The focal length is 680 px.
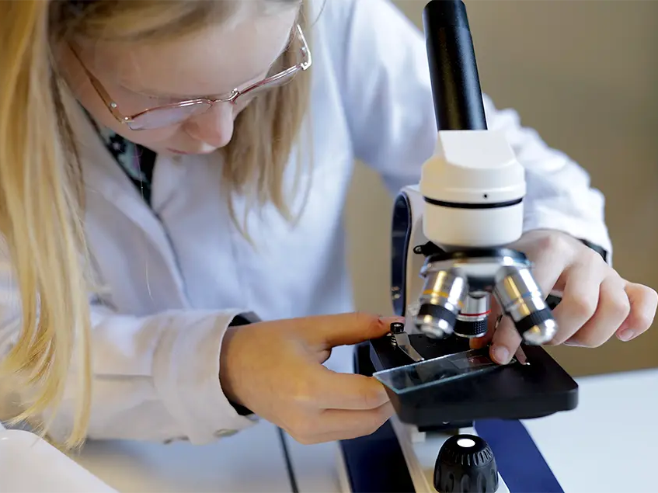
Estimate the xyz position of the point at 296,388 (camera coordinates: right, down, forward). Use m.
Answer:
(-0.03, 0.12, 0.58)

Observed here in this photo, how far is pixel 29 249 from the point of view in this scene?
21.3 inches

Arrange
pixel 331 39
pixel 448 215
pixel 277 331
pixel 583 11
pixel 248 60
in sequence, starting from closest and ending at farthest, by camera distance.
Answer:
pixel 448 215
pixel 248 60
pixel 277 331
pixel 331 39
pixel 583 11

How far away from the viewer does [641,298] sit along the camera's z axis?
57cm

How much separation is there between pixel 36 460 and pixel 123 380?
0.14 meters

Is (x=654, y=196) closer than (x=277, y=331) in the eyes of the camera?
No

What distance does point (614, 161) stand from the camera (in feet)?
4.37

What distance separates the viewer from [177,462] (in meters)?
0.70

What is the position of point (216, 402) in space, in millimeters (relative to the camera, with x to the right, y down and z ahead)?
(-107, 148, 645)

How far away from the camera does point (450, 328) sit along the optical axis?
39 centimetres

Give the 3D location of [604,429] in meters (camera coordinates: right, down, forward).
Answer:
(0.29, 0.20, 0.73)

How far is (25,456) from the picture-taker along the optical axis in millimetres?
560

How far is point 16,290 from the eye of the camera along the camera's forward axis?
2.23ft

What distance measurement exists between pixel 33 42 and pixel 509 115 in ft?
1.87

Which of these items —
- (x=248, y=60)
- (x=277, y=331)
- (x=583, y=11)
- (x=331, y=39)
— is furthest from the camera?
(x=583, y=11)

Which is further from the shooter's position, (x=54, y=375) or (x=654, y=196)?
(x=654, y=196)

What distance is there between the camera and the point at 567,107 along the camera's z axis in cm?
128

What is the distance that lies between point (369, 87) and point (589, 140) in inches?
26.6

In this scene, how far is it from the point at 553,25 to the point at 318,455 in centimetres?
91

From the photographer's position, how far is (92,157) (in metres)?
0.69

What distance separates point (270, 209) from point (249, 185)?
0.19 feet

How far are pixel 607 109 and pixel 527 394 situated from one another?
1.01 meters

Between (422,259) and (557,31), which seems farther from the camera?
(557,31)
